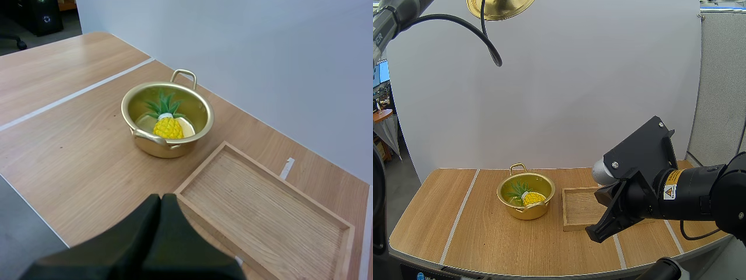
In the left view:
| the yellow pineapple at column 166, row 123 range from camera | 40 centimeters |
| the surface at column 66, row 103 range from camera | 46 centimeters |
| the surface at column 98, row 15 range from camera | 68 centimeters |
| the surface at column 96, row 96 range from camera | 49 centimeters |
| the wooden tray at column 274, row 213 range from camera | 37 centimeters |
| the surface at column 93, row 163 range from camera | 38 centimeters |
